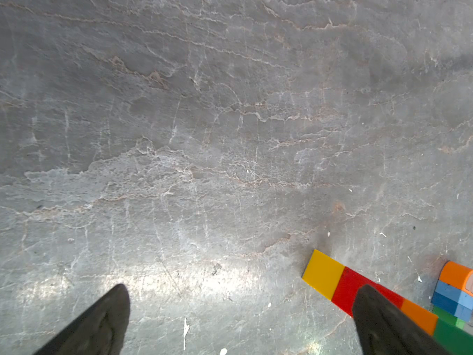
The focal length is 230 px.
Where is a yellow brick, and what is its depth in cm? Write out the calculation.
Position in the image: (323, 271)
Edges: (306, 267), (338, 281)
Span in the image = √((338 − 306)² + (281 − 267)²) = 35 px
Actual span ≈ 3.3 cm
Depth = focal length × actual span / span in the image = 230 × 3.3 / 35 = 21.7 cm
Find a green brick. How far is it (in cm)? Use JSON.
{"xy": [465, 342], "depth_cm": 12.7}
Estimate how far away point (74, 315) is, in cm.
14.9
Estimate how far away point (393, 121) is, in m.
0.290
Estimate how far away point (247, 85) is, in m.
0.191
